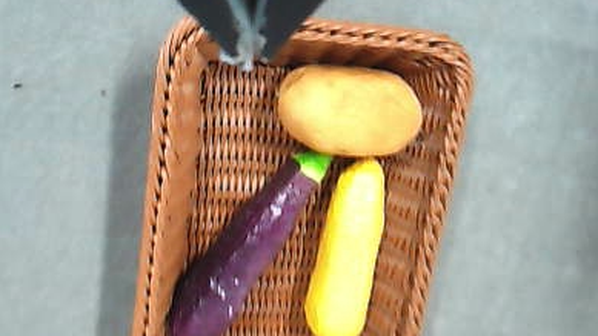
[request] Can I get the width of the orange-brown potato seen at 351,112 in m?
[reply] Close to 0.054 m.
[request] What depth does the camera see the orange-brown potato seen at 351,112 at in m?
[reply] About 0.407 m from the camera.
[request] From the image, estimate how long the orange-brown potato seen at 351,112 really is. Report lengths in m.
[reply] Approximately 0.088 m.
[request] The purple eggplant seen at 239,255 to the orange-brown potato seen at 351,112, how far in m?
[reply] Around 0.118 m, point to point.
